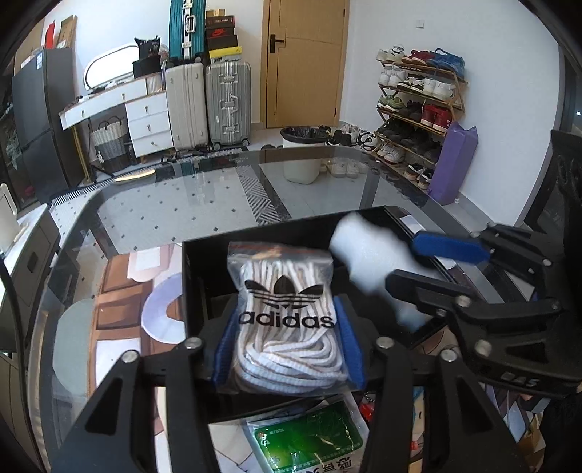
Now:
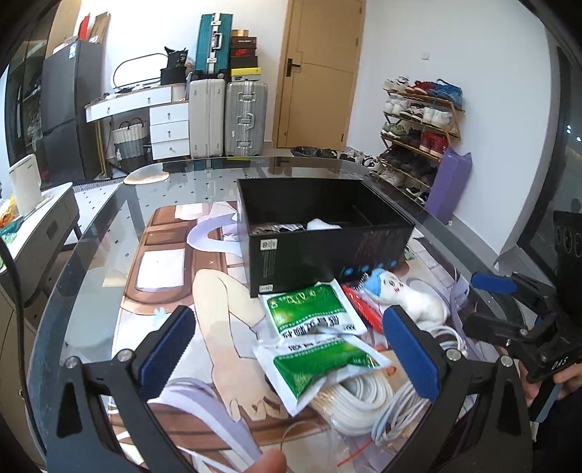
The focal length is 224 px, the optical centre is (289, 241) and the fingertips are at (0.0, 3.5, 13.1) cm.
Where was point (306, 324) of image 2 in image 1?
[308, 471]
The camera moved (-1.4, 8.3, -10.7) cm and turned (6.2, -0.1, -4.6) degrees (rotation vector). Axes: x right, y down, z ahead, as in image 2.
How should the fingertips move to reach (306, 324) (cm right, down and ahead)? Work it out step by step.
Same point in image 1: (308, 471)
Lens distortion: too large to triangulate
Depth by eye ≈ 17.2 cm
Right of the camera ≈ 1.4 cm
Down from the camera ≈ 6.6 cm
From the fingertips = (right, down, depth) - fingertips = (1.4, 6.6, 17.2) - (0.0, 3.5, 13.1) = (1.4, 3.1, 4.1) cm
Between the fingers? no
